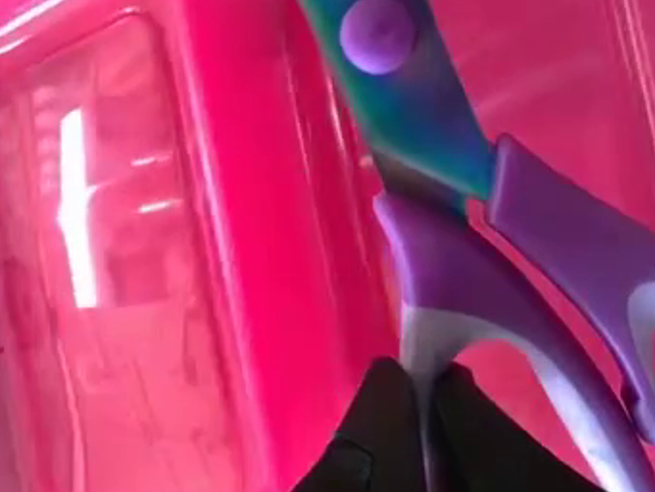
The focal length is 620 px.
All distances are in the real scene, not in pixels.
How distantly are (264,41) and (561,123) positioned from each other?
102 millimetres

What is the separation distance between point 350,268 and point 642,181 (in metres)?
0.09

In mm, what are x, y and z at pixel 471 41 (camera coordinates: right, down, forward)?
(44, -61, 188)

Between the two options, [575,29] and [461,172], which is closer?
[461,172]

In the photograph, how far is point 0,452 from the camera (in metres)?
0.27

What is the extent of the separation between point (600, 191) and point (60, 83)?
0.21 metres

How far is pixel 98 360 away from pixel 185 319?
46 millimetres

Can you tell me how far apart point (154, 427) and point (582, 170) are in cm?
18.0

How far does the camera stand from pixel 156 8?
241 mm

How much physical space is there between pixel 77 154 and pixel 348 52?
7.76 inches

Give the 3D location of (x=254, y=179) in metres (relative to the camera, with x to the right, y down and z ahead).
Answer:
(-0.024, -0.022, 0.215)

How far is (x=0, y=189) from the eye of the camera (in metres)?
0.28

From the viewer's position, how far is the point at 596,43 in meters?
0.17

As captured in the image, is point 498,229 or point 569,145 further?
point 569,145

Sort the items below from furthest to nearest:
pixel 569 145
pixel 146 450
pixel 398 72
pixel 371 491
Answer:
pixel 146 450 > pixel 569 145 > pixel 398 72 > pixel 371 491

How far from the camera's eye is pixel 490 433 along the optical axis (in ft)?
0.25

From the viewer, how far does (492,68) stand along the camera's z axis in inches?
7.30

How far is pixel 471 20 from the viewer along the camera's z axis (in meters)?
0.19

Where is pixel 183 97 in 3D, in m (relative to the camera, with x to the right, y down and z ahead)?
(-0.052, -0.054, 0.237)

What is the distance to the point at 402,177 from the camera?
0.10 meters

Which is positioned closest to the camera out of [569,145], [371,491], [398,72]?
[371,491]

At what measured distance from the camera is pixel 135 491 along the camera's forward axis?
0.24 metres

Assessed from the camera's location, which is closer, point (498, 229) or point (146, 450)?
point (498, 229)
